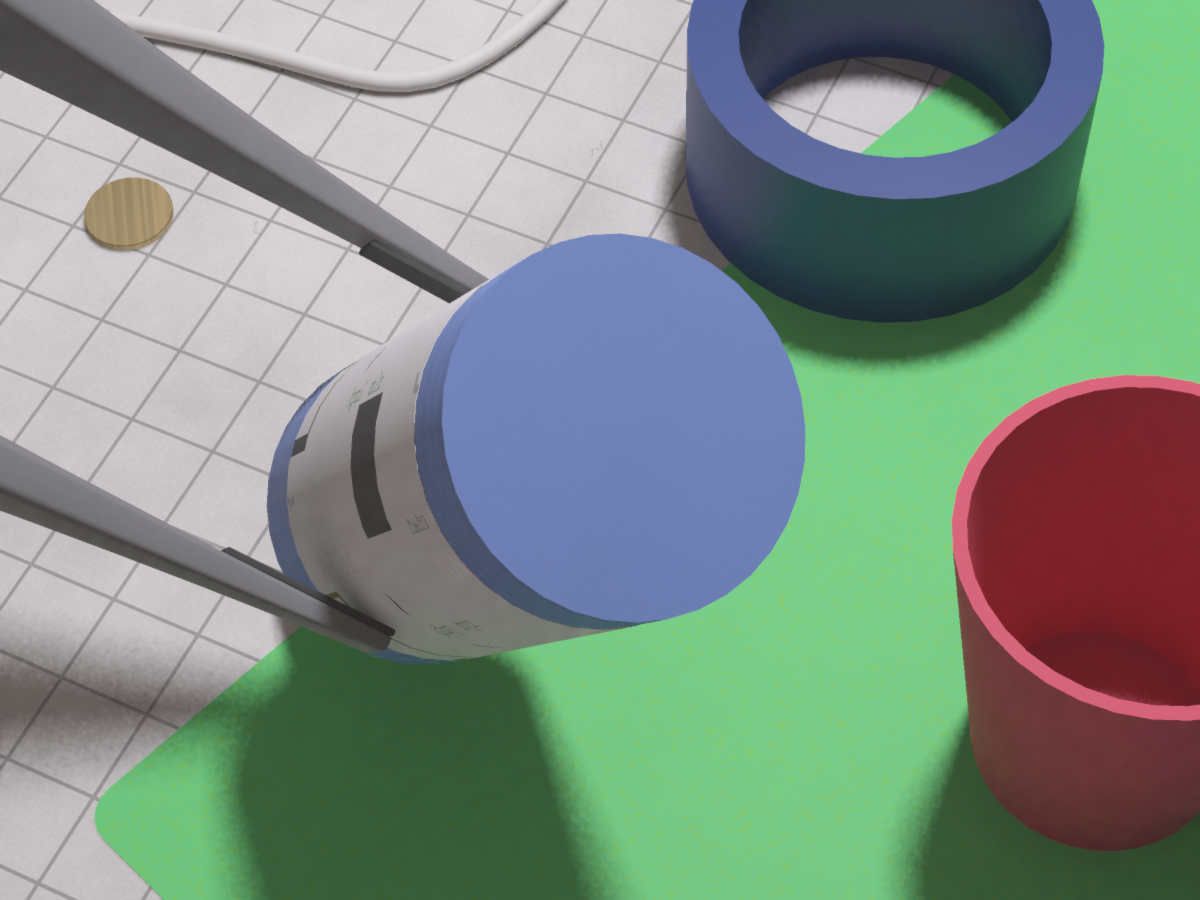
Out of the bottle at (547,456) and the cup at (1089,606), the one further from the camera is the cup.
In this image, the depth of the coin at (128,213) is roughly 65.2 centimetres.
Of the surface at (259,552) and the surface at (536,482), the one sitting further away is the surface at (259,552).
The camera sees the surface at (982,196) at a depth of 59.4 centimetres.
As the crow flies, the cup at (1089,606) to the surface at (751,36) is 17.3 centimetres.
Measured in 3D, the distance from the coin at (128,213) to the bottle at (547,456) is 26.6 centimetres.
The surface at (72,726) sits 57.2 centimetres from the camera.
